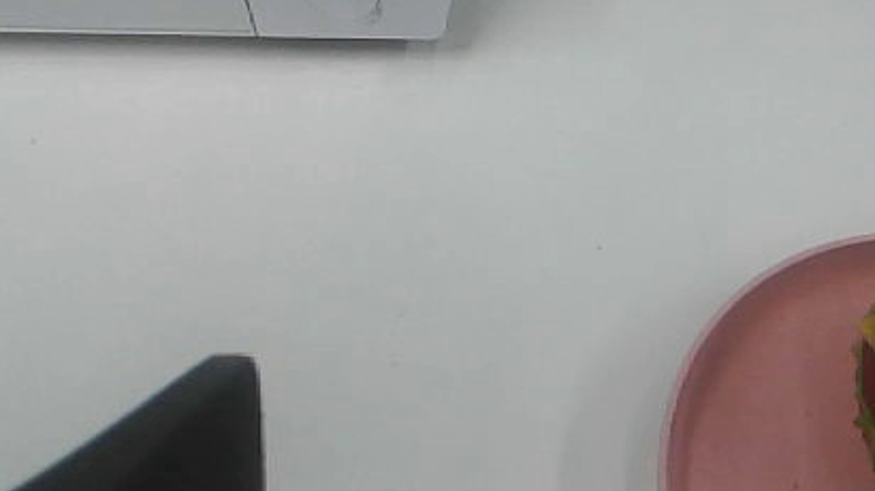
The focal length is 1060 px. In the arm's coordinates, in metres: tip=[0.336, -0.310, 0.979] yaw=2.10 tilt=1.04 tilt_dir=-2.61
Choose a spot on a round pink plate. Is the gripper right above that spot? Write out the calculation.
Round pink plate: at (694, 477)
Spot straight below the gripper: below the picture
Gap right in the picture ≈ 0.042 m
Gap up in the picture ≈ 0.095 m
Picture right, in the arm's axes = (cos(yaw), sin(yaw)) = (cos(2.10), sin(2.10)) = (-0.505, 0.863)
Picture up, in the arm's axes = (-sin(yaw), cos(yaw)) = (-0.863, -0.505)
Move = gap right × picture right + gap up × picture up = 0.042 × (-0.505, 0.863) + 0.095 × (-0.863, -0.505) = (-0.103, -0.012) m
Goal = tip + move = (0.336, -0.310) + (-0.103, -0.012) = (0.233, -0.322) m
Distance to move = √((-0.103)² + (-0.012)²) = 0.104 m
Lined up (within 0.02 m)? 0.104 ≥ 0.02, so no
